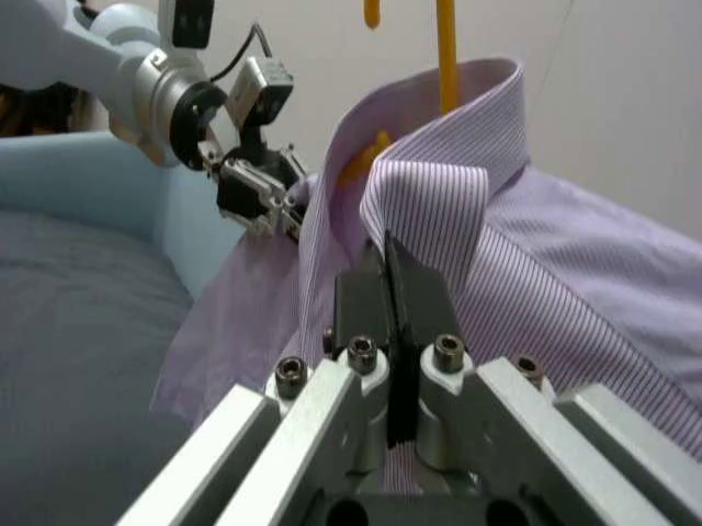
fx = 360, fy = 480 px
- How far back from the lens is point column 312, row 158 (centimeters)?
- Roughly 95.1 cm.
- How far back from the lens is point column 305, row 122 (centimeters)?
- Roughly 98.3 cm.
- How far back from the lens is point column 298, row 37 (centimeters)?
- Roughly 102.6 cm.
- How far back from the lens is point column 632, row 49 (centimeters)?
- Roughly 55.6 cm.
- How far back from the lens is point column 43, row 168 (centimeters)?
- Roughly 116.5 cm.
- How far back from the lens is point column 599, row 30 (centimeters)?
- Roughly 58.3 cm.
